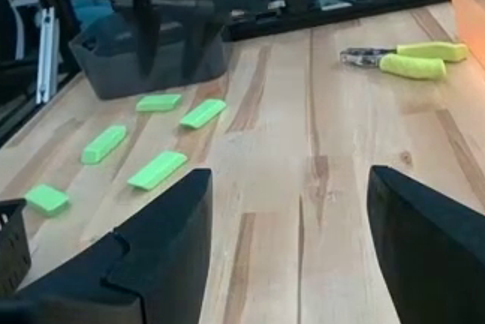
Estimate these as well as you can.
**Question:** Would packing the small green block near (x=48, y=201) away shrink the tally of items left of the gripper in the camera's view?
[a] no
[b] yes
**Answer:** b

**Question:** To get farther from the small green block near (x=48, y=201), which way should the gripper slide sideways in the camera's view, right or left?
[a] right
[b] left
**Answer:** a

